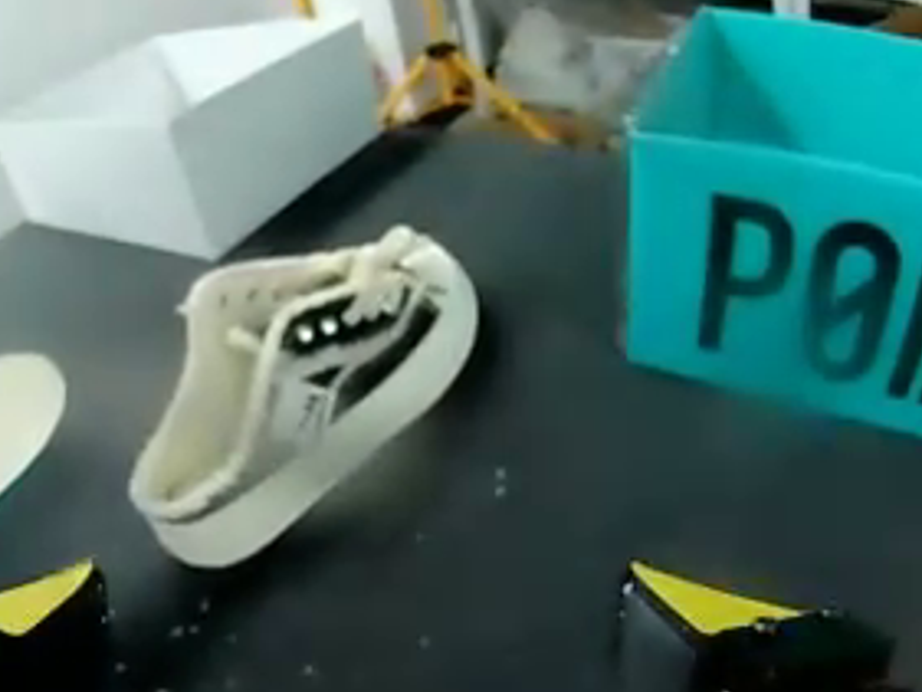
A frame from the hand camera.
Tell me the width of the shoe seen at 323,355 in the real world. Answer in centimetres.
I'd estimate 14.0 cm.

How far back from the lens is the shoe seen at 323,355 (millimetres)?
Maybe 368 mm.

